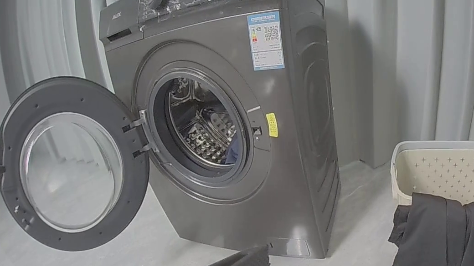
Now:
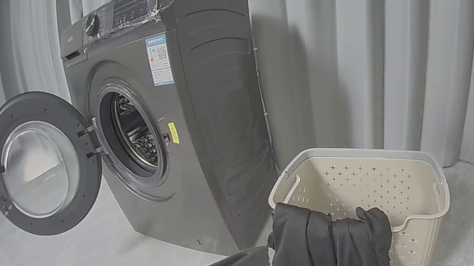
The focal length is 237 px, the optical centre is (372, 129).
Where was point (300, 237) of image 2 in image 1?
[439, 223]
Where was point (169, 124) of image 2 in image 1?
[268, 115]
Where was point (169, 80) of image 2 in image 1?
[278, 64]
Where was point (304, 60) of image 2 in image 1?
[367, 55]
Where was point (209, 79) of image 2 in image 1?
[306, 68]
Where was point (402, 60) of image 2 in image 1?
[461, 59]
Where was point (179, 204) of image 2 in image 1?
[256, 206]
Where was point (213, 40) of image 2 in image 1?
[308, 27]
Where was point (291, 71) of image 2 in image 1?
[349, 67]
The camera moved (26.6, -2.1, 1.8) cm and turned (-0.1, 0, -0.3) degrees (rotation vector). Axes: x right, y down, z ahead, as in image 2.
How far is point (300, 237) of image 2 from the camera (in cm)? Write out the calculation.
Match in image 1: (439, 223)
Lens distortion: too large to triangulate
Depth ≈ 41.3 cm
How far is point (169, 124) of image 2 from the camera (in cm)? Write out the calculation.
Match in image 1: (268, 115)
Lens distortion: too large to triangulate
Depth ≈ 46.5 cm
